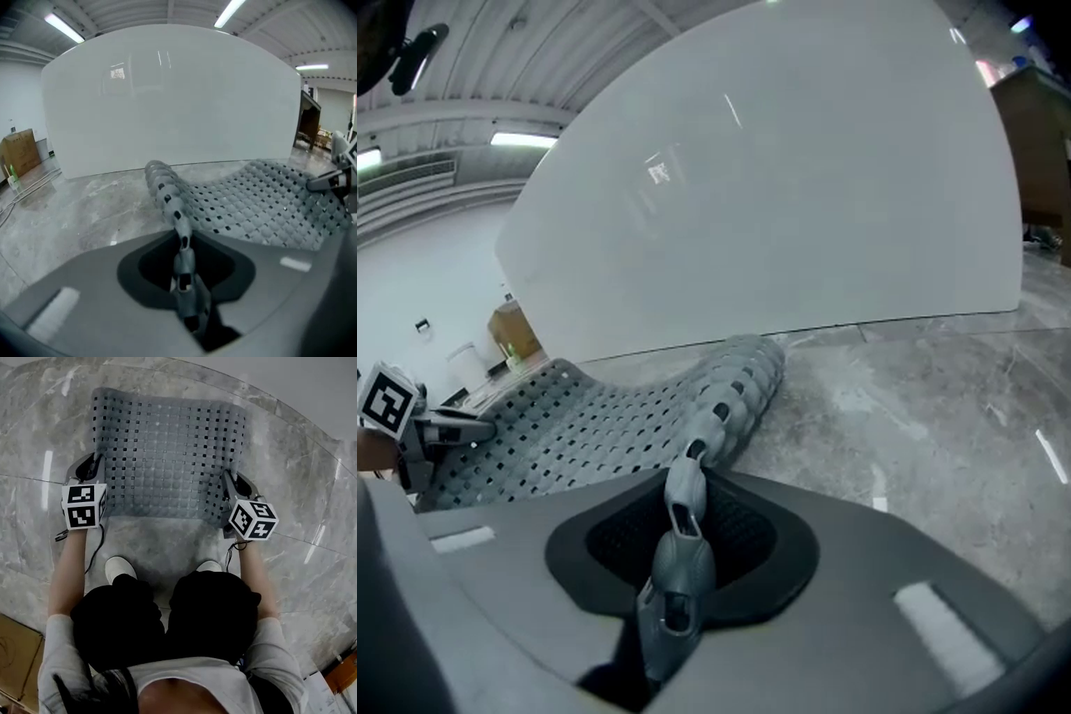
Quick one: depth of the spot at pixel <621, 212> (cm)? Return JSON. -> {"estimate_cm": 32.7}
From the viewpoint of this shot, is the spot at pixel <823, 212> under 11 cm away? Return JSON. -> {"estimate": false}
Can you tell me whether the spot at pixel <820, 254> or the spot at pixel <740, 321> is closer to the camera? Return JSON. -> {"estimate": "spot at pixel <820, 254>"}
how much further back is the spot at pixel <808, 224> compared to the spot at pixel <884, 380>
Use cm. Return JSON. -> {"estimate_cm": 6.4}
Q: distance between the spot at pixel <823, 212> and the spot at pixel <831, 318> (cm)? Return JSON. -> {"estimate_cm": 15.5}
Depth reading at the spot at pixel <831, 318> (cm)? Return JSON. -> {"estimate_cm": 31.5}
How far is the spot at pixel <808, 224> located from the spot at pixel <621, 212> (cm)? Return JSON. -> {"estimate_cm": 32.0}
